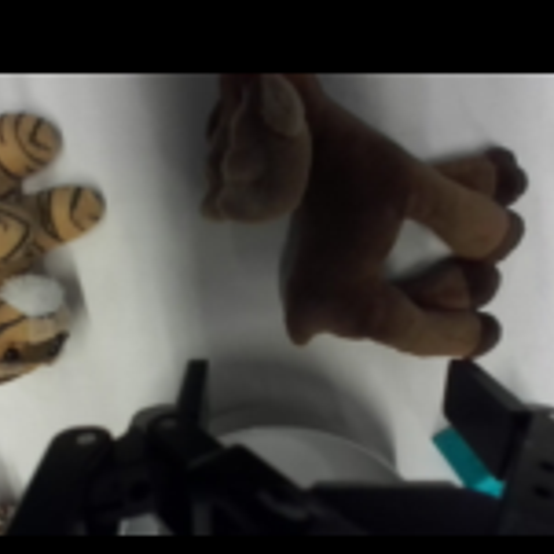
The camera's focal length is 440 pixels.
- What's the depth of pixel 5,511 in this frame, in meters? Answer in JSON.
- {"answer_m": 0.274}
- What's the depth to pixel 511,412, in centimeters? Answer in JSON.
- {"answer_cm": 11.3}
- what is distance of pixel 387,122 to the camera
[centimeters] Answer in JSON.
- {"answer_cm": 26.1}
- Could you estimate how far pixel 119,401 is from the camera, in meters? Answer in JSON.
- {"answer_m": 0.278}
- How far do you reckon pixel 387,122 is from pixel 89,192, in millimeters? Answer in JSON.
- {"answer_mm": 170}
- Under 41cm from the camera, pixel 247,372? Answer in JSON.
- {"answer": true}
